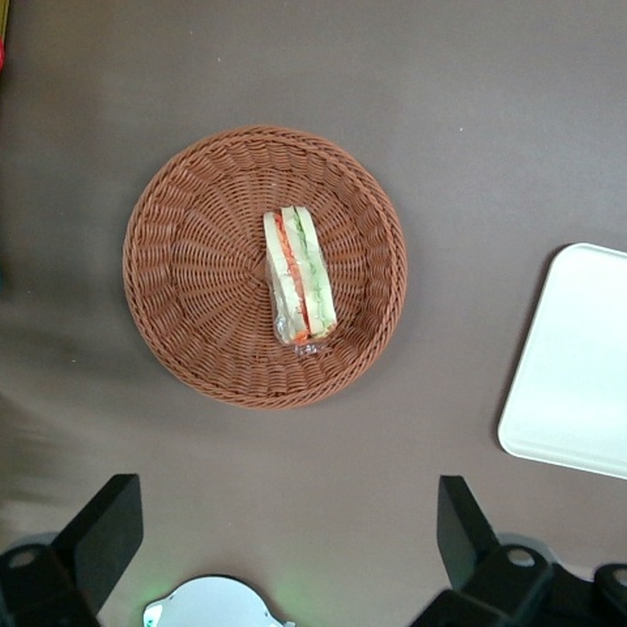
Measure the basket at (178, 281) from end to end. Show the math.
Physical size ~ 29.4 cm
Edges: (123, 267), (406, 267)
Size in the image = 406 - 123 = 283 px
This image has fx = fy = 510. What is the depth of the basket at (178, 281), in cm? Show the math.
Depth = focal length * physical size / size in the image = 510 * 29.4 / 283 = 53.0 cm
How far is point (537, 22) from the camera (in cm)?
52.3
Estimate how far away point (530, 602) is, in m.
0.09
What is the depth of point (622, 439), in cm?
62.1
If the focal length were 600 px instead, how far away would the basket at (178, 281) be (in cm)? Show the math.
Depth = focal length * physical size / size in the image = 600 * 29.4 / 283 = 62.3 cm
